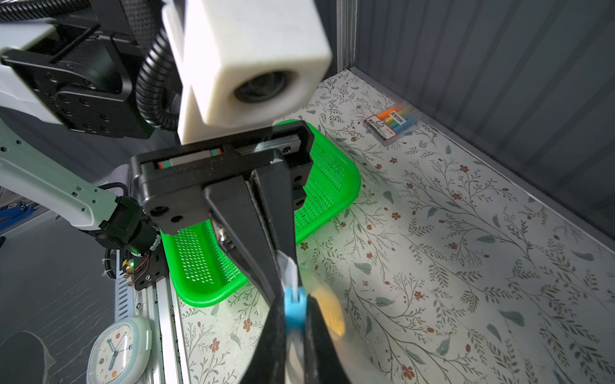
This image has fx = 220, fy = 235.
Say whether the surface at x=487, y=235 is located less than 200 millimetres from the camera that shot this. Reply YES or NO.
NO.
At what distance from the camera does the surface at x=56, y=370 appear (millimetres)? Tell me briefly.
Maybe 404 millimetres.
Please report the distance between the lens and the surface at x=252, y=316. Measure in millimetres. Answer in a sentence.
The depth is 397 millimetres.
Check which of the surface at x=480, y=82 and the surface at x=466, y=302 is farther from the camera. Answer in a sentence.
The surface at x=480, y=82, it's more distant.
Tell me if the surface at x=244, y=149 is nearer to the camera than 300 millimetres. Reply YES or NO.
YES.
What distance is the surface at x=278, y=162 from the camera at (millimetres)? Answer in a sentence.
The camera is 122 millimetres from the surface at x=278, y=162.
